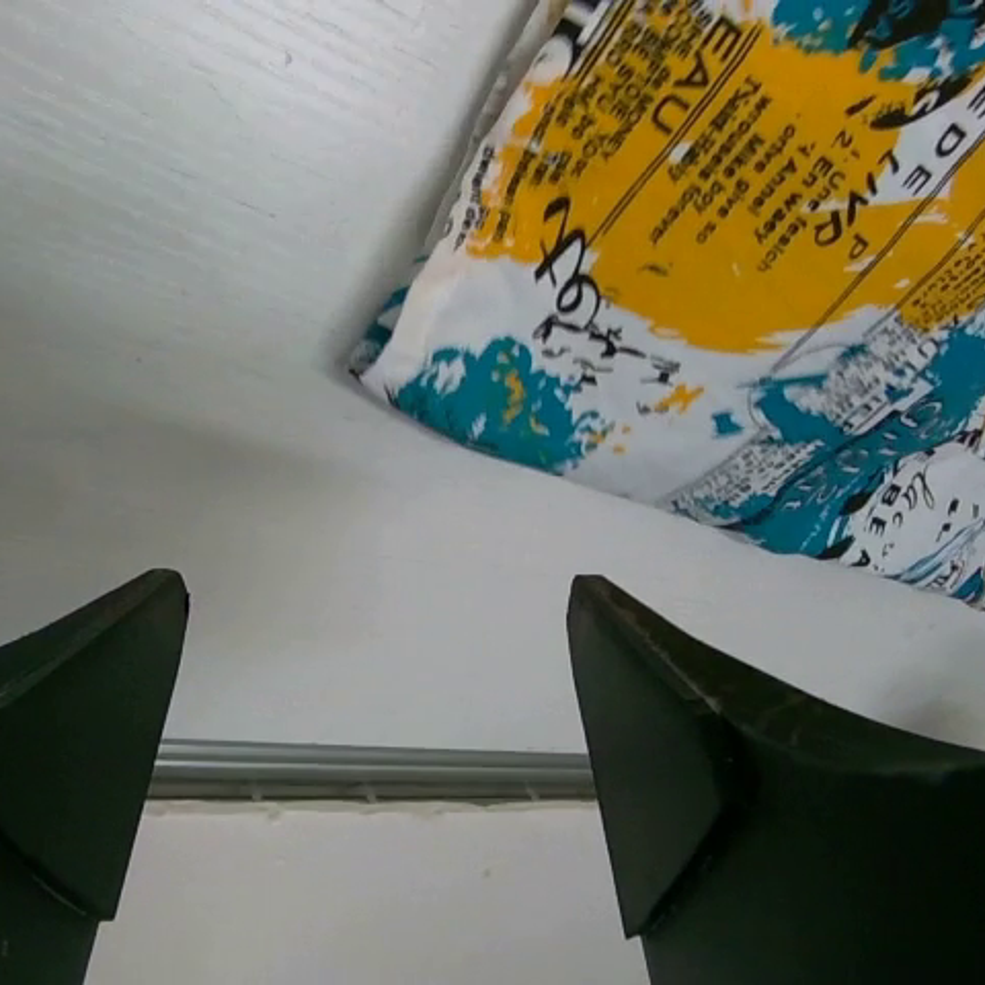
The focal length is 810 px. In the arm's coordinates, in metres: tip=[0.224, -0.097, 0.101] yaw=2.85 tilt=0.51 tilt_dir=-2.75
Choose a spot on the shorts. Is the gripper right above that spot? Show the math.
Shorts: at (725, 267)
Where the gripper would land: (257, 394)
Offset right in the picture ≈ 0.125 m
Offset up in the picture ≈ 0.027 m
Picture right, in the arm's axes = (cos(yaw), sin(yaw)) = (cos(2.85), sin(2.85)) = (-0.958, 0.287)
Picture up, in the arm's axes = (-sin(yaw), cos(yaw)) = (-0.287, -0.958)
Move = offset right × picture right + offset up × picture up = 0.125 × (-0.958, 0.287) + 0.027 × (-0.287, -0.958) = (-0.127, 0.010) m
Goal = tip + move = (0.224, -0.097) + (-0.127, 0.010) = (0.097, -0.087) m
Length of the move = √((-0.127)² + 0.010²) = 0.127 m
Lined up (within 0.02 m)? 0.127 ≥ 0.02, so no
